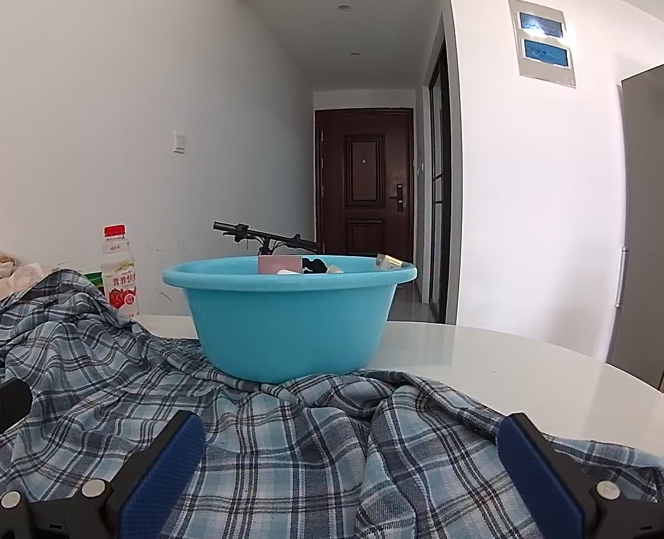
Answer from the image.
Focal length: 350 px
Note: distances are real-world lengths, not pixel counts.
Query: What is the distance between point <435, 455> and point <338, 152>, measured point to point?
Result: 4.29 m
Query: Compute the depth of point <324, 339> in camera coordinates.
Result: 0.33 m
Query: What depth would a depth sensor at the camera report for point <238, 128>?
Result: 2.04 m
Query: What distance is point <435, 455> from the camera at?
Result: 0.21 m
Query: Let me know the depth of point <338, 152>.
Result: 4.19 m
